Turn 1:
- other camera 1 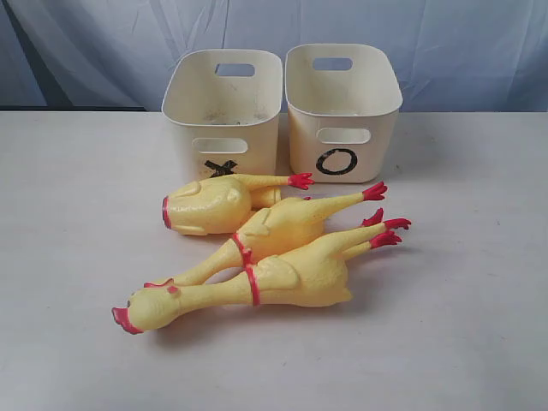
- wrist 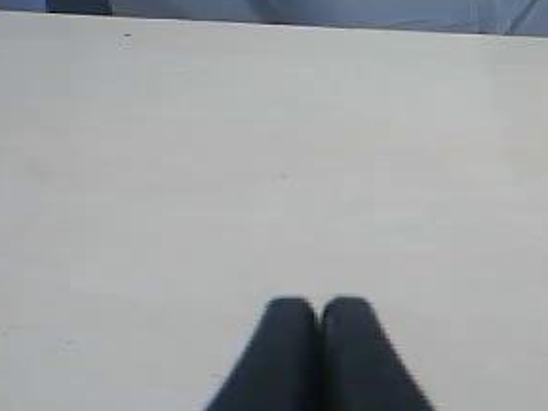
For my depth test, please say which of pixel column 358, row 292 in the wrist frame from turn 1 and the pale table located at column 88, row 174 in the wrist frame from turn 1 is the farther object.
the pale table located at column 88, row 174 in the wrist frame from turn 1
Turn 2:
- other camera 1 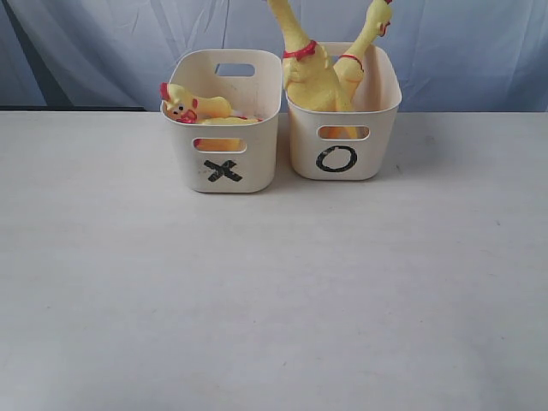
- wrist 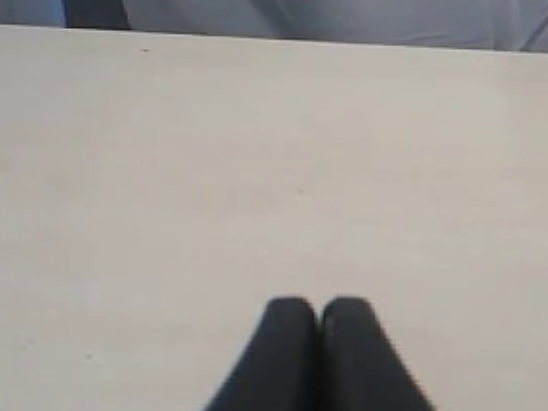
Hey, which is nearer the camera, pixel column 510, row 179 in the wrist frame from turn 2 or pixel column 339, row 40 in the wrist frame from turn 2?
pixel column 510, row 179 in the wrist frame from turn 2
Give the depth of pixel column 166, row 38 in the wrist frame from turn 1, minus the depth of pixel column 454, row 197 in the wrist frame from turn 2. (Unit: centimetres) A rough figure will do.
16 cm
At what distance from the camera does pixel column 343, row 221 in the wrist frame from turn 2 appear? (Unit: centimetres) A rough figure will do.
49 cm
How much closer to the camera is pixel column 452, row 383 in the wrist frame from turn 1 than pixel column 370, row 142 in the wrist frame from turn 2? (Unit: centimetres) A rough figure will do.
18 cm
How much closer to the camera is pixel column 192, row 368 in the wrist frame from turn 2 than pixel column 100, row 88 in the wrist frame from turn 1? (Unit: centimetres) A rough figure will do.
20 cm
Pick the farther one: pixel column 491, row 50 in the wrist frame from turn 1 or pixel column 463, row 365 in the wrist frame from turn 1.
pixel column 491, row 50 in the wrist frame from turn 1
